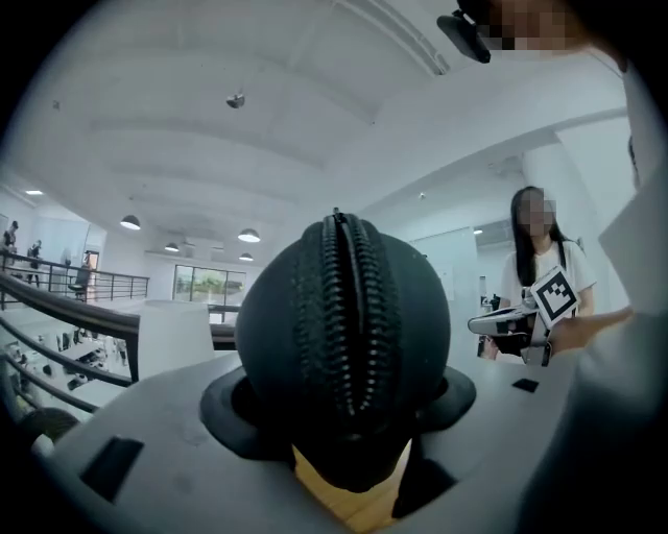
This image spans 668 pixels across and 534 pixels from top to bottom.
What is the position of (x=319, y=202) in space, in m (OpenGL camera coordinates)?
(-0.360, 1.274, -3.013)

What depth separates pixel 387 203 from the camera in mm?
1752

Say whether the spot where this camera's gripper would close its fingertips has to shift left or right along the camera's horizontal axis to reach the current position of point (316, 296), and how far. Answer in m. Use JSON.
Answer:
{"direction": "left", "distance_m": 0.019}

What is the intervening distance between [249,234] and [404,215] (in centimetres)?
364.0

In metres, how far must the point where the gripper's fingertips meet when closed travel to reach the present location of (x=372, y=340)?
0.038

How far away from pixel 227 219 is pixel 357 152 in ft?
14.561

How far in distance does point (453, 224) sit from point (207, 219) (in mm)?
6646

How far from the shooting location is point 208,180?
2.828m

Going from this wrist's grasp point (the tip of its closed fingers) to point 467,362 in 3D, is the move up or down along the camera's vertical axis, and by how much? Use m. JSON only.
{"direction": "down", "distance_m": 1.624}

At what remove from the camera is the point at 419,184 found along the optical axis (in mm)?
1332

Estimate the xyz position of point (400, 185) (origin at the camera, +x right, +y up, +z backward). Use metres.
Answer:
(0.631, 0.826, -1.435)

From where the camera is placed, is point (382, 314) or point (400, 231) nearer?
point (382, 314)

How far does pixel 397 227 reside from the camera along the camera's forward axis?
12.242ft

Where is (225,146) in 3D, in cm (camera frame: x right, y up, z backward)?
(-208.0, 223.5, -213.9)

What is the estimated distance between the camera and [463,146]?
2.873 feet

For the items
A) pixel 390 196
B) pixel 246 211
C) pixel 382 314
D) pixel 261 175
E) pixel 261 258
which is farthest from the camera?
pixel 261 258

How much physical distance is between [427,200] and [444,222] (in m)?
0.606

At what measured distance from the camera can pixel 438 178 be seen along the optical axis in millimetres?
1210

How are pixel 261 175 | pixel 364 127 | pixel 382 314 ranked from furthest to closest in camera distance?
pixel 261 175
pixel 364 127
pixel 382 314

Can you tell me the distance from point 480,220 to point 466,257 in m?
0.718

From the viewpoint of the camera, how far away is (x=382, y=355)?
2.92 inches

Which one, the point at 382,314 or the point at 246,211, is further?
the point at 246,211

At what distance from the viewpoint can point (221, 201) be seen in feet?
11.808

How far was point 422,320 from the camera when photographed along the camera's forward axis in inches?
3.22

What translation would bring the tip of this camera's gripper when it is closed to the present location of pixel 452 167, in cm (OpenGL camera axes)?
(96.2, 89.5, -92.2)

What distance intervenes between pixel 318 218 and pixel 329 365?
10.198ft

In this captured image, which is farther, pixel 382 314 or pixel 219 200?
pixel 219 200
